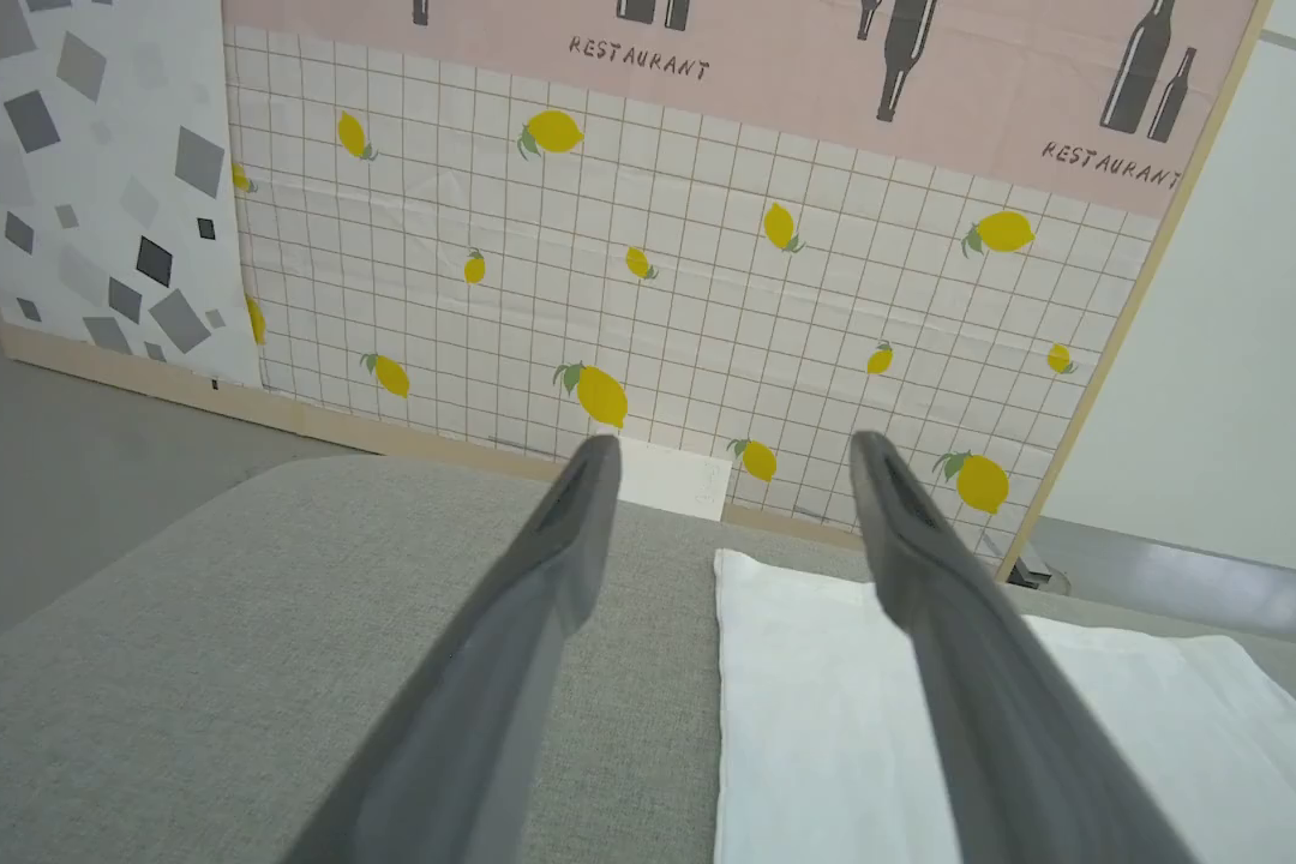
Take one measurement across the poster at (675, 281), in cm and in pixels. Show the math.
Actual span ~ 130.7 cm
Opposite edges: (247, 281), (1133, 281)
Apparent span = 1133 - 247 = 886 px
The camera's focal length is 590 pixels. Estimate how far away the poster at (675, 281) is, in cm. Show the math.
Depth = focal length * actual span / apparent span = 590 * 130.7 / 886 = 87.0 cm
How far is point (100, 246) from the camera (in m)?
0.931
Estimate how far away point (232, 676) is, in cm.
23.9
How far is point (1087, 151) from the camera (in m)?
0.715
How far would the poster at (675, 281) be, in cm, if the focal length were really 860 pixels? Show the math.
Depth = focal length * actual span / apparent span = 860 * 130.7 / 886 = 126.9 cm
